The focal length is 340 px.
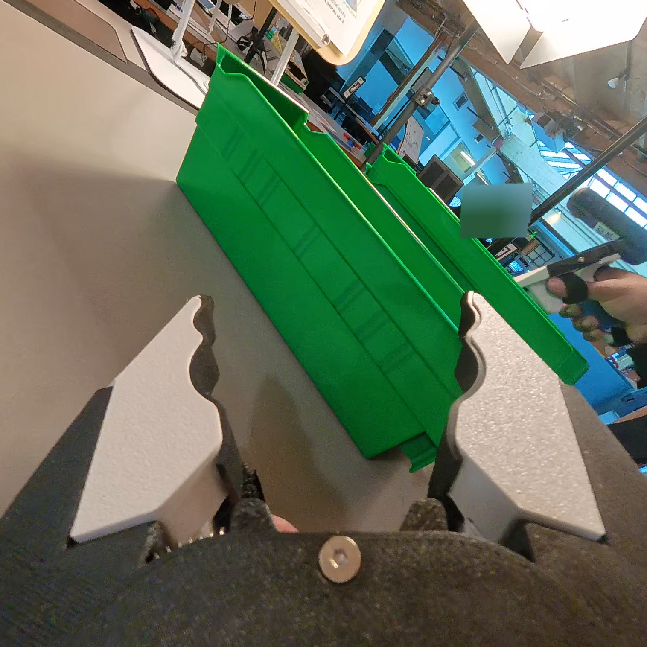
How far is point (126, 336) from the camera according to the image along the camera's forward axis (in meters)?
0.168

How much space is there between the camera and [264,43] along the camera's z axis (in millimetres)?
1829

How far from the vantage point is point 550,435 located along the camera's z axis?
7.1 centimetres

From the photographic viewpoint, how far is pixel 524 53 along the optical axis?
698 mm

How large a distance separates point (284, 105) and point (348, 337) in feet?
0.724

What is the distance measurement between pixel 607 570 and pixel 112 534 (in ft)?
0.259

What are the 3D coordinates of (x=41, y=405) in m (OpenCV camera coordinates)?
(-0.101, 0.030, 0.128)

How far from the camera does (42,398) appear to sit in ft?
0.425

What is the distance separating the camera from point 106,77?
32.9cm

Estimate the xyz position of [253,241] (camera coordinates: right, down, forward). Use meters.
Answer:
(-0.048, -0.056, 0.242)

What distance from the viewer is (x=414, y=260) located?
27.6cm

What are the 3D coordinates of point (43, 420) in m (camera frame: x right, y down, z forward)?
(-0.098, 0.034, 0.126)

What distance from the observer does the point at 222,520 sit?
136 mm

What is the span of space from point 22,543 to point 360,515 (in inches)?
6.51

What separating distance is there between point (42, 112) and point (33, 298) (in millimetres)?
163

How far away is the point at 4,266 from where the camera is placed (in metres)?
0.152

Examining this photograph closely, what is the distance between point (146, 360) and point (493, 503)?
90mm
